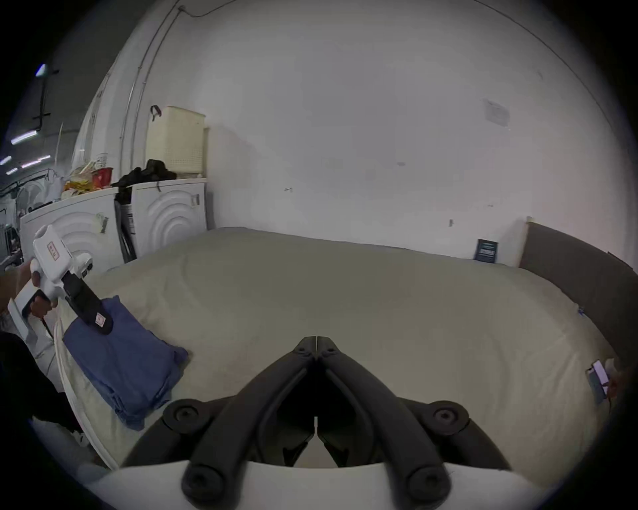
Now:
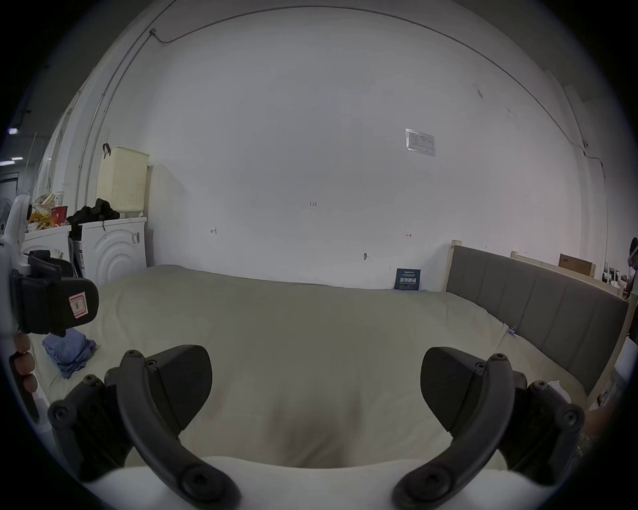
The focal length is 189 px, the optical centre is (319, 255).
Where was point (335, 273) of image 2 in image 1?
[421, 239]
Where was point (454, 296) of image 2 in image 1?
[529, 272]
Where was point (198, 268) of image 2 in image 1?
[268, 231]
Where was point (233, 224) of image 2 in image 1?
[311, 182]
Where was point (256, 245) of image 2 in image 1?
[338, 204]
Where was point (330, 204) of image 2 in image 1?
[418, 165]
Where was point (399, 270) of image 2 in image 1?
[479, 241]
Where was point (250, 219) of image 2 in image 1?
[331, 177]
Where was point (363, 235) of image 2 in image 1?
[449, 200]
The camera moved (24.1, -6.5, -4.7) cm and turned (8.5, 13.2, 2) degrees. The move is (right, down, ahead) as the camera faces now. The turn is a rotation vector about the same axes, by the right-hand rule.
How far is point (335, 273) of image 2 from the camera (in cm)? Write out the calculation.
Match in image 1: (421, 239)
Lens distortion: too large to triangulate
Depth by eye ≈ 113.6 cm
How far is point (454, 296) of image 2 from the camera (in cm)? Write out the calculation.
Match in image 1: (529, 272)
Lens distortion: too large to triangulate
Depth by eye ≈ 90.1 cm
